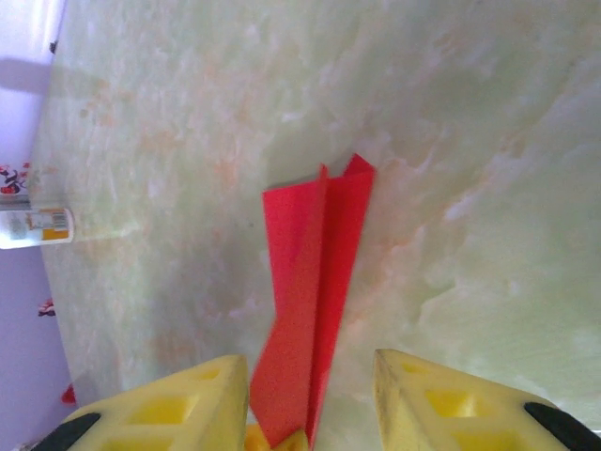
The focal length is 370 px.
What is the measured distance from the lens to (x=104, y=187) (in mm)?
422

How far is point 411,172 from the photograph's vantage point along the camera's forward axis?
16.2 centimetres

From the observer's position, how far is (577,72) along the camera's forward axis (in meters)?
0.12

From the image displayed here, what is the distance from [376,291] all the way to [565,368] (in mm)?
80

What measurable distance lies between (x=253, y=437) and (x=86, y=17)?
46.6 cm

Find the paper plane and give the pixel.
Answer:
(315, 255)

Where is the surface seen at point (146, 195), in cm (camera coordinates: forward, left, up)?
(34.9, 15.1, 2.9)

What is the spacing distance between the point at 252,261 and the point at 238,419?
16.5 centimetres

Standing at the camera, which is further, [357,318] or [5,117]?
[5,117]

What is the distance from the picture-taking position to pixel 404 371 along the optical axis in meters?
0.08

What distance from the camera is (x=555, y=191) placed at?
0.13 metres

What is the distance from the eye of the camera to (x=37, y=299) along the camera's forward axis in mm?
713

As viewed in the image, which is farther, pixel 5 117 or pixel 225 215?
pixel 5 117

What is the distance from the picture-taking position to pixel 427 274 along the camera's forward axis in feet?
0.53

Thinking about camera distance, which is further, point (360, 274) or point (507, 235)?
point (360, 274)

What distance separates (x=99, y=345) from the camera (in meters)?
0.50

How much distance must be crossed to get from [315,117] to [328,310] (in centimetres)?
10.4

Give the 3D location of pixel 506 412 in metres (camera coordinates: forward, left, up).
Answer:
(0.062, -0.035, -0.032)
